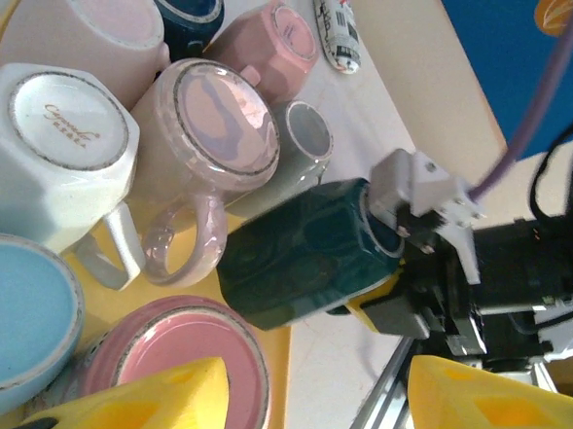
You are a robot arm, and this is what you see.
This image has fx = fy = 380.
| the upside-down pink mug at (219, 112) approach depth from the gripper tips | 6.3 in. |
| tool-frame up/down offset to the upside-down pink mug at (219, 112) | Up 1.5 in. |
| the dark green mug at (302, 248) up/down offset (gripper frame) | Down 1.5 in. |
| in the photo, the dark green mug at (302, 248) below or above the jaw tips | Above. |
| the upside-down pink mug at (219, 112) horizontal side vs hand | Left. |
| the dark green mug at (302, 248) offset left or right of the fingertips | Left 0.3 in. |
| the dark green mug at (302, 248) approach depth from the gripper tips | 5.4 in. |
